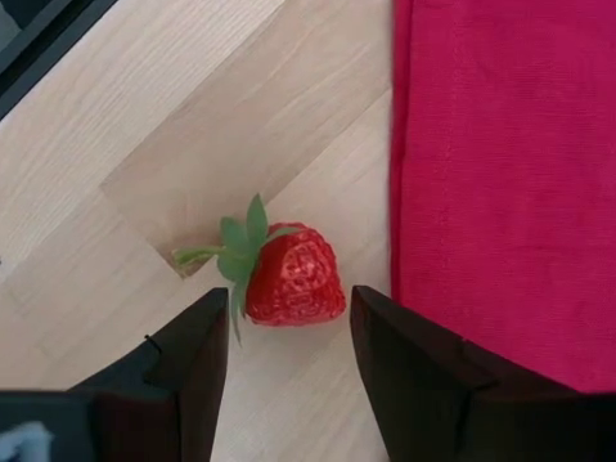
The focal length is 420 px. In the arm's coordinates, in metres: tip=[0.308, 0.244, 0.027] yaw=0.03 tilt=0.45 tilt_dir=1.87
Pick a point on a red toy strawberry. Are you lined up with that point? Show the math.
Red toy strawberry: pixel (274, 263)
Where the gripper would land: (289, 303)
Gap right in the image ≈ -0.004 m
Gap up in the image ≈ 0.011 m
Image right, in the arm's axes = (cos(yaw), sin(yaw)) = (cos(0.03), sin(0.03)) = (1.000, 0.030)
Image up, in the arm's axes = (-sin(yaw), cos(yaw)) = (-0.030, 1.000)
Move = gap right · image right + gap up · image up = -0.004 · (1.000, 0.030) + 0.011 · (-0.030, 1.000) = (-0.004, 0.011) m
Target = tip + move = (0.308, 0.244) + (-0.004, 0.011) = (0.304, 0.255) m
Length of the move = √((-0.004)² + 0.011²) = 0.012 m
Lined up (within 0.02 m)? 0.012 < 0.02, so yes
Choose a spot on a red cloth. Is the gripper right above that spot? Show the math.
Red cloth: pixel (525, 178)
Where the gripper would land: (289, 303)
Gap right in the image ≈ 0.073 m
Gap up in the image ≈ 0.037 m
Image right, in the arm's axes = (cos(yaw), sin(yaw)) = (cos(0.03), sin(0.03)) = (1.000, 0.030)
Image up, in the arm's axes = (-sin(yaw), cos(yaw)) = (-0.030, 1.000)
Move = gap right · image right + gap up · image up = 0.073 · (1.000, 0.030) + 0.037 · (-0.030, 1.000) = (0.072, 0.039) m
Target = tip + move = (0.308, 0.244) + (0.072, 0.039) = (0.380, 0.283) m
Length of the move = √(0.072² + 0.039²) = 0.082 m
Lined up (within 0.02 m)? 0.082 ≥ 0.02, so no
